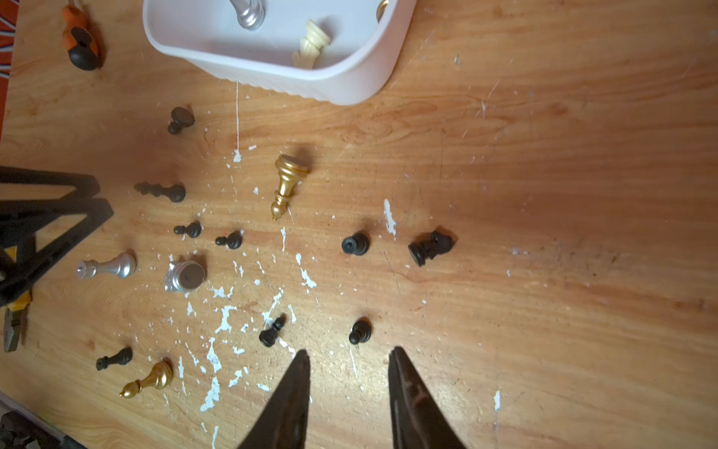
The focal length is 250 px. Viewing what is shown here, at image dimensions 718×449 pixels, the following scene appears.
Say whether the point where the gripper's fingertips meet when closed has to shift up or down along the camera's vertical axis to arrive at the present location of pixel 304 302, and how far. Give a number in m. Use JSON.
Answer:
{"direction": "down", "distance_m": 0.020}

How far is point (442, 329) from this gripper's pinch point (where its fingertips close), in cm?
11.9

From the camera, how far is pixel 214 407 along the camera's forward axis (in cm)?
25.4

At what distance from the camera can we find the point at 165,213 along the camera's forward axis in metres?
0.301

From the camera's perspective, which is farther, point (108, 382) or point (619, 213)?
point (108, 382)

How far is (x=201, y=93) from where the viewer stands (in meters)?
0.297

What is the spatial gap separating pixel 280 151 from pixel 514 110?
0.202 meters

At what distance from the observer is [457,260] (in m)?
0.189

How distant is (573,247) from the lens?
0.166 meters

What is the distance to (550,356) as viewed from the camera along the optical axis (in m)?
0.166

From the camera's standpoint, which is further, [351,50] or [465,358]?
[351,50]

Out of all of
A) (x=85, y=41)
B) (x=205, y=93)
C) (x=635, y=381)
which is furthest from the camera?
(x=85, y=41)

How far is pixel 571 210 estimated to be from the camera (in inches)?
6.61

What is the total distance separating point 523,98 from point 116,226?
46.6 cm

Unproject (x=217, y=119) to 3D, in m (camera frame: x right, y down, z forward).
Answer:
(-0.150, -0.104, 0.284)

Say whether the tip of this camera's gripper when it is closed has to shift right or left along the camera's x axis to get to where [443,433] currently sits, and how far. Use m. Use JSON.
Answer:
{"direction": "right", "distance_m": 0.022}

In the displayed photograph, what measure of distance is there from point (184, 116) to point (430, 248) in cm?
29.7

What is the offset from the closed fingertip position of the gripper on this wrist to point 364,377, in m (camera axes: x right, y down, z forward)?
(0.011, 0.070, 0.111)

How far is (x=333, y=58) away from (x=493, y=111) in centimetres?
14.7

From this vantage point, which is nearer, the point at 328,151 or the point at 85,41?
the point at 328,151

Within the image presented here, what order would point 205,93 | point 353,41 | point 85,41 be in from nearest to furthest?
point 353,41 < point 205,93 < point 85,41

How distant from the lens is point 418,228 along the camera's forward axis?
20.1cm

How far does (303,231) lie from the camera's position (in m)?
0.236

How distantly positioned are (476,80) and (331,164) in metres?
0.132

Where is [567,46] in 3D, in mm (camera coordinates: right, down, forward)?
(151, -112, 175)

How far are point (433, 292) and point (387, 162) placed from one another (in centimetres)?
10.4

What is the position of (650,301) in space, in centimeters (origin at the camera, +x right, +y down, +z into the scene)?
(18.0, 4.6, 15.1)
